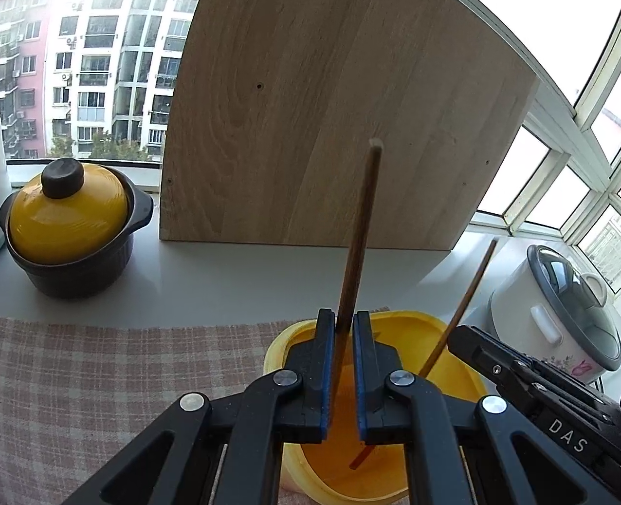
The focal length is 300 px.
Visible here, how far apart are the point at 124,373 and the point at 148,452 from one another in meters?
0.23

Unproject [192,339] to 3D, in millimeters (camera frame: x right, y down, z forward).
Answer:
(-120, 87, 280)

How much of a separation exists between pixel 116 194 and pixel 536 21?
31.85 inches

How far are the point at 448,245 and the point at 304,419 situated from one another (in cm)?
58.7

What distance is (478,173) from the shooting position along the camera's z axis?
46.6 centimetres

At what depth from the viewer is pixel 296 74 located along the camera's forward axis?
0.28m

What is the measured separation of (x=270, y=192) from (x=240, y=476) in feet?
1.13

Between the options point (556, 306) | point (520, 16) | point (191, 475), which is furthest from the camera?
point (520, 16)

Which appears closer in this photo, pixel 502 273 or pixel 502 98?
pixel 502 98

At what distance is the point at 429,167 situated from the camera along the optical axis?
422 millimetres

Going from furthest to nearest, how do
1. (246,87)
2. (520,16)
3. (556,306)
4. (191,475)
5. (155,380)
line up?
(520,16)
(556,306)
(246,87)
(155,380)
(191,475)

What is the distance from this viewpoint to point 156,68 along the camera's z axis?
317mm

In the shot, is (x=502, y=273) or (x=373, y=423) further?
(x=502, y=273)

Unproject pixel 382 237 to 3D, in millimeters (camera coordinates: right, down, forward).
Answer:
(120, -25, 488)

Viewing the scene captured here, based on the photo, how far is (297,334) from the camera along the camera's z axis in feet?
0.55

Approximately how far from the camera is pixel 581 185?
90.8 cm

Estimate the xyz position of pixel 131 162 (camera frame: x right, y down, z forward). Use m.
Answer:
(-0.285, -0.136, 0.396)

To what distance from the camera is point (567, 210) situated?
1.03 m

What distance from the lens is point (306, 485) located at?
108 millimetres

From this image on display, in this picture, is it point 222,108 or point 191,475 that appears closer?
point 191,475

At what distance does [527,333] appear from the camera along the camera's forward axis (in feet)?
1.08

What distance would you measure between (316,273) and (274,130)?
0.20 m

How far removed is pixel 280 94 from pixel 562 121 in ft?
2.26
